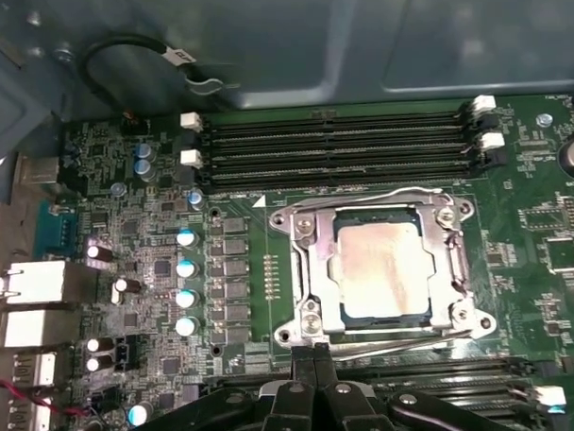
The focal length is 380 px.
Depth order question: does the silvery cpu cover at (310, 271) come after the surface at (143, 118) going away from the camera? No
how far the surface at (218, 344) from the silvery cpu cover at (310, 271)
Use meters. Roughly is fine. 0.05 meters
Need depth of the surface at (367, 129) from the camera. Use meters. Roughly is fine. 0.20 meters
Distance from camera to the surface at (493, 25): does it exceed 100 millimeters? Yes
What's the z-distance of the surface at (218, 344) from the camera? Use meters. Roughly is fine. 0.17 meters
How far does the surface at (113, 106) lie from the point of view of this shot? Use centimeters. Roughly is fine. 18 centimeters
